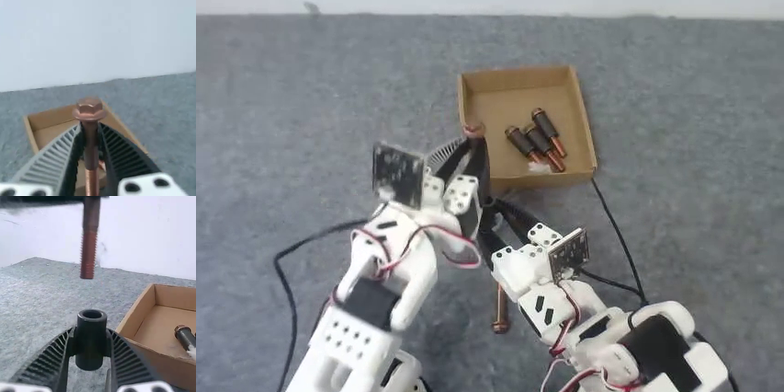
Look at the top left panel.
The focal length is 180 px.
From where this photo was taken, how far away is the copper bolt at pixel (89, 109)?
Looks like 11.0 cm.
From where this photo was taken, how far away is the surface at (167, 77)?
Looks like 56.4 cm.
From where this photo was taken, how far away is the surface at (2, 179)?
Looks like 25.5 cm.
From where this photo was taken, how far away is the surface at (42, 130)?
Looks like 34.2 cm.
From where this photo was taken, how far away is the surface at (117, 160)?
Looks like 8.8 cm.
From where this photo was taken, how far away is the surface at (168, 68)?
Looks like 60.3 cm.
